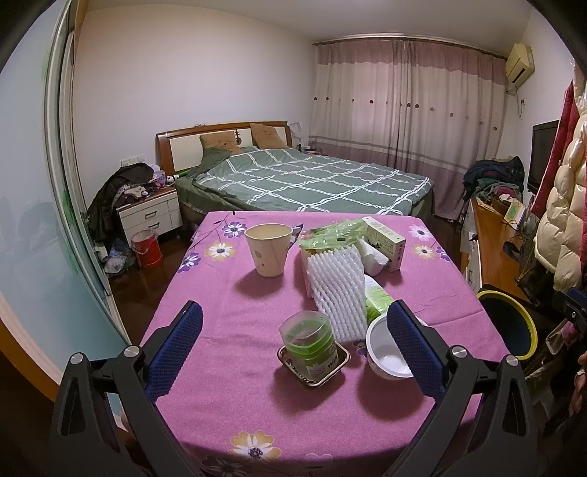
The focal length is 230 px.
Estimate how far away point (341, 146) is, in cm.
326.0
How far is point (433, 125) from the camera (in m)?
2.25
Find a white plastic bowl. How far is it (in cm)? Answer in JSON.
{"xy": [380, 342], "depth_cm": 26.0}
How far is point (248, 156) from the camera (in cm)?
224.2
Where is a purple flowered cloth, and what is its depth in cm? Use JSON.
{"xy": [235, 408], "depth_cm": 20.1}
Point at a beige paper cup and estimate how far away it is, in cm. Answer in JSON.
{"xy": [268, 240], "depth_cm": 37.3}
